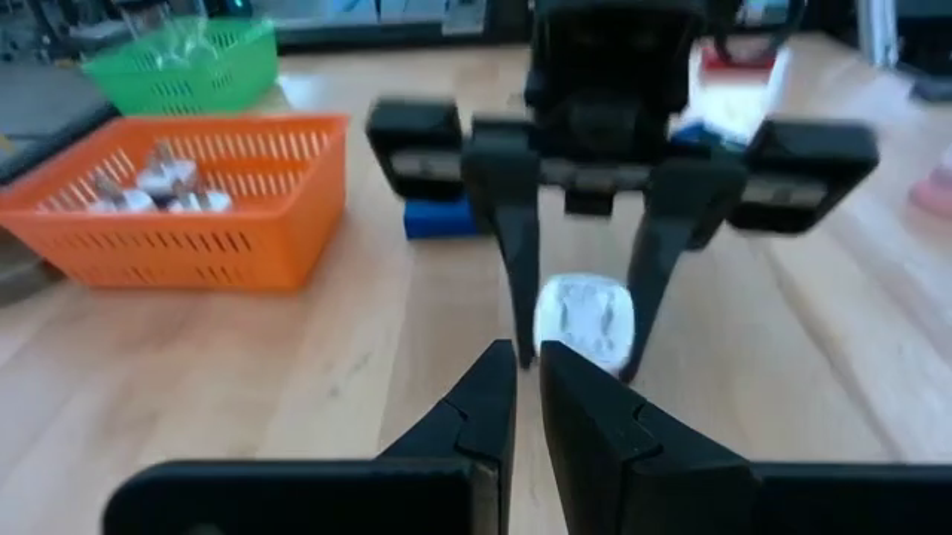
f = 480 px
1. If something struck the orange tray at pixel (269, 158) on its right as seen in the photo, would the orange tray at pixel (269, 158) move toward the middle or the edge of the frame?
the edge
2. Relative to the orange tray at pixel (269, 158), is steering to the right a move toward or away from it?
away from
